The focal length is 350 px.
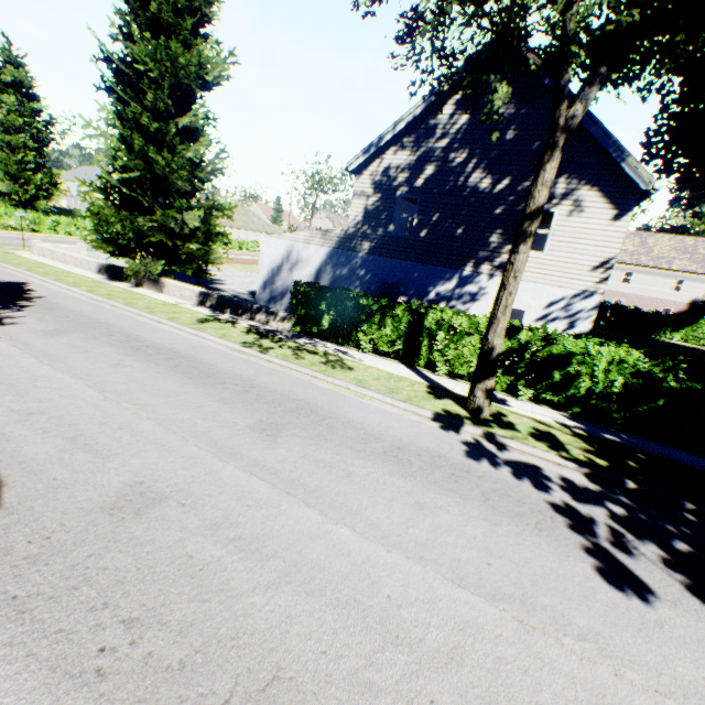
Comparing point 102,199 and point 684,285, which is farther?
point 684,285

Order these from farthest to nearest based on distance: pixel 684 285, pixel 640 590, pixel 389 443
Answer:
pixel 684 285
pixel 389 443
pixel 640 590

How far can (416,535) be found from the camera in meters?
5.02

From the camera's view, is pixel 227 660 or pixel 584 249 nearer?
pixel 227 660

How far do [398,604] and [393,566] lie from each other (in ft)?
1.60

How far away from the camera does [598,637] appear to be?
13.1 feet

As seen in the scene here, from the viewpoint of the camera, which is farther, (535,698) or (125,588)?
(125,588)

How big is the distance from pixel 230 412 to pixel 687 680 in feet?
24.7

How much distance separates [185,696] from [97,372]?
294 inches

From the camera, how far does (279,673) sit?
126 inches

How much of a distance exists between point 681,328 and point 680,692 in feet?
132

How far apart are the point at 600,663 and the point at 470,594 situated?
4.45 feet

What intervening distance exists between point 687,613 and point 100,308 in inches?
680

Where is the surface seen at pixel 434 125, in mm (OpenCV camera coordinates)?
(3134, -8687, 13461)

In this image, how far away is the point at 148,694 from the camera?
2.92 metres

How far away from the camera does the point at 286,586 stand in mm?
3996

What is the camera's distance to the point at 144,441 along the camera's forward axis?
6117 millimetres

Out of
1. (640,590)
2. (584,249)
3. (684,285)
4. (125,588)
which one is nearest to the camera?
(125,588)

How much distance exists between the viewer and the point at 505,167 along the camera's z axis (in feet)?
41.5

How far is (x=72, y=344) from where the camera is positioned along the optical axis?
9711 mm

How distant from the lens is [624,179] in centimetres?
1121

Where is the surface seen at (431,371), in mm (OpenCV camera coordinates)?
(2695, 660, 12062)

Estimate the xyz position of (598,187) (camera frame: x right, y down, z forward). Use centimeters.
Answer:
(806, -539, 1155)
